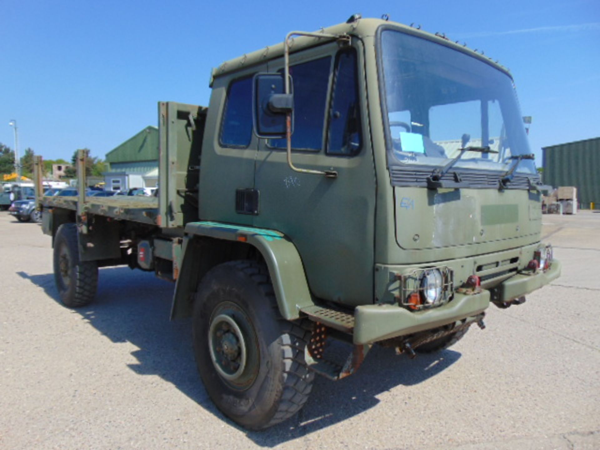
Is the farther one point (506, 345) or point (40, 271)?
point (40, 271)

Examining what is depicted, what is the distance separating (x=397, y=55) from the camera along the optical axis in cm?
307

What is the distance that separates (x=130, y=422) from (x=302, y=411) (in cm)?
128

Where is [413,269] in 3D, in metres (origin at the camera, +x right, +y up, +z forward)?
(0.68, -0.26, 2.87)

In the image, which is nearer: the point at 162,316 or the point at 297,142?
the point at 297,142

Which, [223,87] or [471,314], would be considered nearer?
[471,314]

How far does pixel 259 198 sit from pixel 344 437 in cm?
180

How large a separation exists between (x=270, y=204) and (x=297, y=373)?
47.3 inches

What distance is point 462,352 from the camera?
505 centimetres

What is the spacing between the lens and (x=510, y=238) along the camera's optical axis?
12.1 ft

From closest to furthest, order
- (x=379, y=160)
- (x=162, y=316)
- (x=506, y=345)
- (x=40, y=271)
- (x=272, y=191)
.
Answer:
(x=379, y=160) < (x=272, y=191) < (x=506, y=345) < (x=162, y=316) < (x=40, y=271)

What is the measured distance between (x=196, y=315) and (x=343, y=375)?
1453 millimetres

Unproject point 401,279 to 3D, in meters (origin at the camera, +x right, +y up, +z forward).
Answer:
(0.59, -0.31, 2.77)

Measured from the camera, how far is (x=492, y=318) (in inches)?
249

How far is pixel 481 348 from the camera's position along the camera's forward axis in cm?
516

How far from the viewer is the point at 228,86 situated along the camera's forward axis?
4.05m

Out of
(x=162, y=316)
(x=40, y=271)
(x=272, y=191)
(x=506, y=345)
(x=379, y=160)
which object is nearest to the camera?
(x=379, y=160)

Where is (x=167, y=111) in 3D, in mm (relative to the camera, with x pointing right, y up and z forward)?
(-1183, 1013, 4270)

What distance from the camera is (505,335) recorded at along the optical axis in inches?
221

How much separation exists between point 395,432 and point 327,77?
251 centimetres

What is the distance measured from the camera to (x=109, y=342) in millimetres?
5320

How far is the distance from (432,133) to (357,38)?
808 millimetres

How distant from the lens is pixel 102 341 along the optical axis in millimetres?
5320
